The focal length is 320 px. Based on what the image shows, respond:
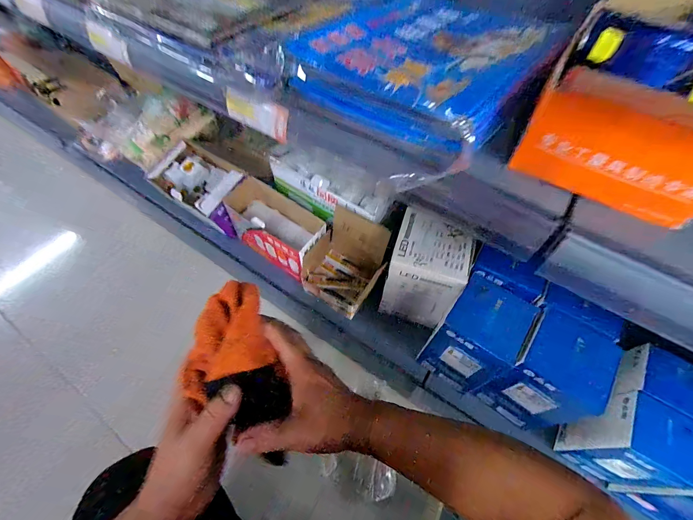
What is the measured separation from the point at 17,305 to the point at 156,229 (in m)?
0.357

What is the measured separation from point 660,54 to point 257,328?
0.367 meters

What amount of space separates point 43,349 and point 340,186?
20.32 inches

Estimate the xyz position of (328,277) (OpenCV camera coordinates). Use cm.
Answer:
(-3.9, 3.7, 67.2)

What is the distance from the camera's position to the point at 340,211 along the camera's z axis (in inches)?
24.70

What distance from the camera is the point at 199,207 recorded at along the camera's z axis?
2.239ft

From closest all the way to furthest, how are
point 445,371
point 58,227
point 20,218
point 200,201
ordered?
point 20,218
point 58,227
point 445,371
point 200,201

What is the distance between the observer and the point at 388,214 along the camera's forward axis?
0.589 m

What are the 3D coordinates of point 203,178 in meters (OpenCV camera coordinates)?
(-0.360, -0.206, 0.794)

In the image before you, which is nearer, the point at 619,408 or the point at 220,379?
the point at 220,379

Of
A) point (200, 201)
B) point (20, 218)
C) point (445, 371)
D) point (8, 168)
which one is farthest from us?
point (200, 201)

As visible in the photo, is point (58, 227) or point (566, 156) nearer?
point (566, 156)

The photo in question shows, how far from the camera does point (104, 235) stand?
58.8 centimetres

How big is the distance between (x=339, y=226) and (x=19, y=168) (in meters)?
0.461

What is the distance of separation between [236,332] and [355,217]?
39.1 cm

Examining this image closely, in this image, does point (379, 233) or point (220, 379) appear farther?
point (379, 233)

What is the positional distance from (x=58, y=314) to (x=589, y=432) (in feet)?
2.713

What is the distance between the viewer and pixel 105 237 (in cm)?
59.5

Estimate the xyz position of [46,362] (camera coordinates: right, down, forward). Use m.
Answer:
(-0.421, 0.143, 0.443)

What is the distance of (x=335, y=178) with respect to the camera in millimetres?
609

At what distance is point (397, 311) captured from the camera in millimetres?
591

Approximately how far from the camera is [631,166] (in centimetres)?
22.7

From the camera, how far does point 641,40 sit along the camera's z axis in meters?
0.221
